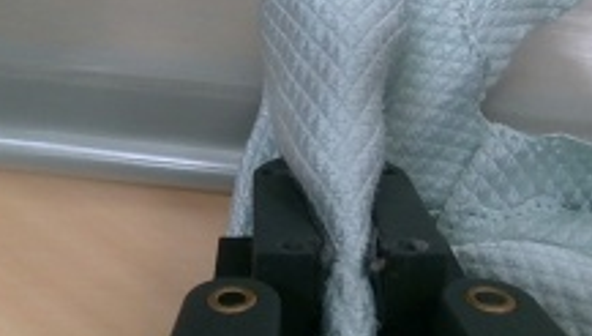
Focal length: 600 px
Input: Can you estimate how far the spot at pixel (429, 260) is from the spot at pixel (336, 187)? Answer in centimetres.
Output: Measured in 3D, the distance from the spot at pixel (336, 187) to the spot at pixel (429, 260) is 2 cm.
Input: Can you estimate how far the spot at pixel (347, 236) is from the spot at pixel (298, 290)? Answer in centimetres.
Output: Measured in 3D, the distance from the spot at pixel (298, 290) to the spot at pixel (347, 236) is 1 cm.
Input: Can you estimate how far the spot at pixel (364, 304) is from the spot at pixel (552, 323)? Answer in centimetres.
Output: Measured in 3D, the distance from the spot at pixel (552, 323) to the spot at pixel (364, 304) is 2 cm.
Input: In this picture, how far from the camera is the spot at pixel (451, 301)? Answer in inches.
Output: The camera sees the spot at pixel (451, 301) at a depth of 3 in.
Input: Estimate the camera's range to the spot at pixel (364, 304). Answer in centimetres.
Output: From the lens, the spot at pixel (364, 304) is about 8 cm away.
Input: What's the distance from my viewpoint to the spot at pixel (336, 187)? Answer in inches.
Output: Measured from the camera, the spot at pixel (336, 187) is 3 in away.
